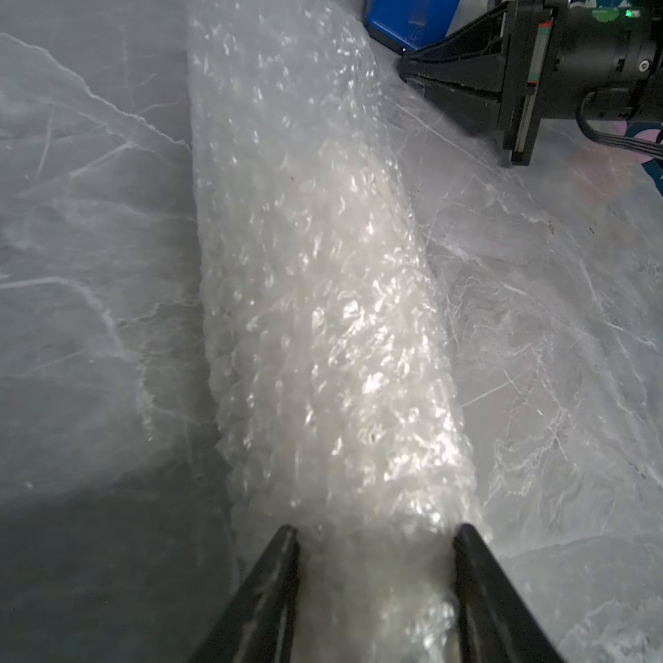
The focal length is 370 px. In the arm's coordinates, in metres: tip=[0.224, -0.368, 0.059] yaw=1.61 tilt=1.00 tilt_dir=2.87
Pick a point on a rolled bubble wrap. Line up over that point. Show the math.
Rolled bubble wrap: pixel (328, 288)
Where the gripper would land: (384, 542)
Offset right in the picture: about -0.024 m
Offset up in the picture: about 0.058 m
Picture right, in the arm's axes = (cos(yaw), sin(yaw)) = (cos(1.61), sin(1.61)) = (-0.039, 0.999)
Picture up, in the arm's axes = (-sin(yaw), cos(yaw)) = (-0.999, -0.039)
Move = offset right * picture right + offset up * picture up = -0.024 * (-0.039, 0.999) + 0.058 * (-0.999, -0.039) = (-0.057, -0.026) m
New position = tip + move = (0.224, -0.368) + (-0.057, -0.026) = (0.167, -0.394) m
Distance to move = sqrt((-0.057)^2 + (-0.026)^2) = 0.063 m
Lined up before the move (within 0.02 m)? 0.063 >= 0.02, so no
